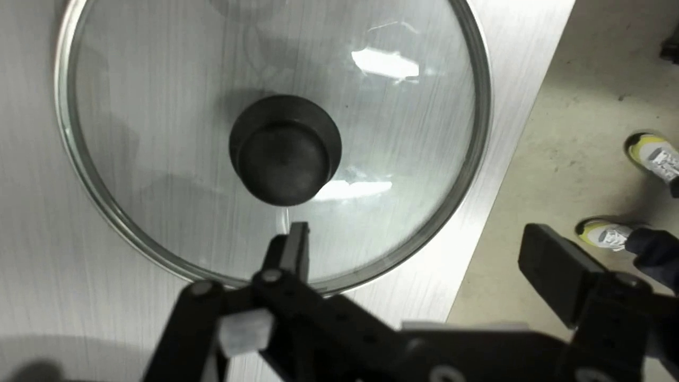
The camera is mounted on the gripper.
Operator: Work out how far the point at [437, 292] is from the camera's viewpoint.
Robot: Somewhere near 12.1 in.
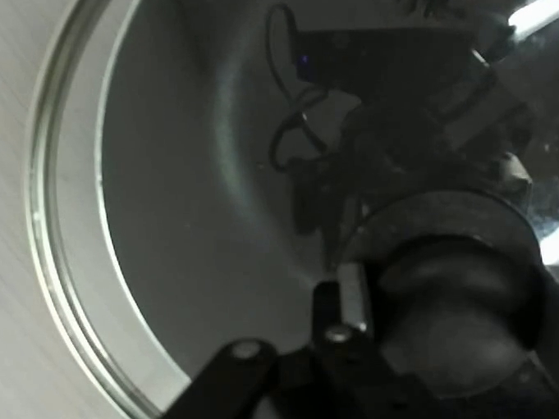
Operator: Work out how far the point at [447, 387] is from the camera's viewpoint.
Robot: Somewhere near 5.5 in.
